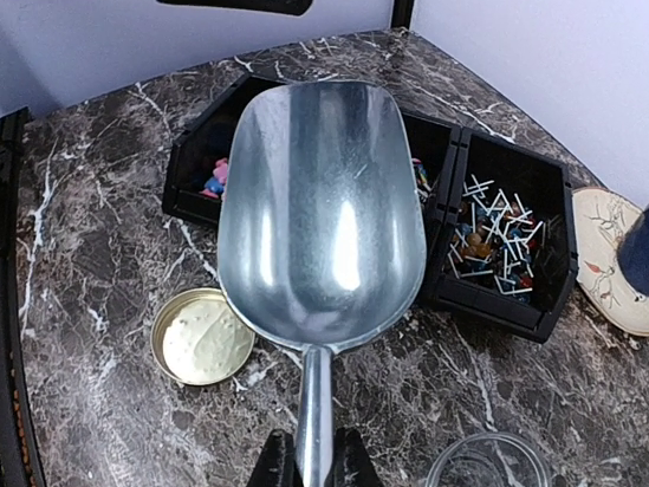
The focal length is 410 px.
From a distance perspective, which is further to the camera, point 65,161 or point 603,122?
point 603,122

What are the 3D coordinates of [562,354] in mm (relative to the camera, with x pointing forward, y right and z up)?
(321, 220, -102)

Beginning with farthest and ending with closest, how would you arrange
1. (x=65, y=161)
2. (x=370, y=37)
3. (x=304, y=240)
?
1. (x=370, y=37)
2. (x=65, y=161)
3. (x=304, y=240)

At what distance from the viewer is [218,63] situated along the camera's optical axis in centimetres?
58.0

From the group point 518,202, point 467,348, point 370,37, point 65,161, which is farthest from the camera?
point 370,37

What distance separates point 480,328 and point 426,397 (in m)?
0.084

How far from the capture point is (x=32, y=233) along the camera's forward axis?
36.1 cm

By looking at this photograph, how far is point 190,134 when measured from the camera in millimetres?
349

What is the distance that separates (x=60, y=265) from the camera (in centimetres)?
34.1

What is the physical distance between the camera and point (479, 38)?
602mm

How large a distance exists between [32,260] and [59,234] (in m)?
0.041

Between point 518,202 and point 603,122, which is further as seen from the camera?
point 603,122

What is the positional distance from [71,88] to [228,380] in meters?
0.537

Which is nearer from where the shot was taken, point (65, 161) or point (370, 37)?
point (65, 161)

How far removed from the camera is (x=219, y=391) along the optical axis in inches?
11.35

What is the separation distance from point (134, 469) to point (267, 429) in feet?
0.350

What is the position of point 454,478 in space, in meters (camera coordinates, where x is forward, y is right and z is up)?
(0.257, 0.098, -0.174)

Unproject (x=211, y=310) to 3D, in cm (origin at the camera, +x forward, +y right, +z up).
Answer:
(32.8, -9.5, -5.6)

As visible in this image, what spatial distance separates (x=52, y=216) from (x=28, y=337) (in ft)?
0.480

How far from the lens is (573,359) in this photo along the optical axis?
1.043 ft

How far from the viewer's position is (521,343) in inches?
12.87

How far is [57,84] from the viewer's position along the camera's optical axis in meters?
0.510

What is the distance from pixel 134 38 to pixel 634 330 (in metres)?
0.755
